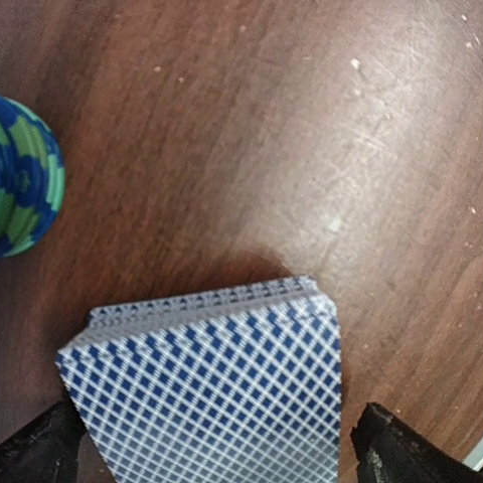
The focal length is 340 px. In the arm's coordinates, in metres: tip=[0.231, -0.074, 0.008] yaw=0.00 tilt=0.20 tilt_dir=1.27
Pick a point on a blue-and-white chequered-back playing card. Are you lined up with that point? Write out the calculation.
Blue-and-white chequered-back playing card: at (207, 386)
Spot straight below the gripper: (217, 426)
Error right in the picture ≈ -0.004 m
Error up in the picture ≈ 0.029 m
Picture right, in the arm's axes = (cos(yaw), sin(yaw)) = (cos(0.00), sin(0.00)) = (1.000, 0.000)
Picture up, in the arm's axes = (-sin(yaw), cos(yaw)) = (0.000, 1.000)
Move = error right × picture right + error up × picture up = -0.004 × (1.000, 0.000) + 0.029 × (0.000, 1.000) = (-0.004, 0.029) m
New position = tip + move = (0.231, -0.074) + (-0.004, 0.029) = (0.227, -0.045) m
Length of the move = √((-0.004)² + 0.029²) = 0.029 m
Lined up (within 0.02 m)? 0.029 ≥ 0.02, so no
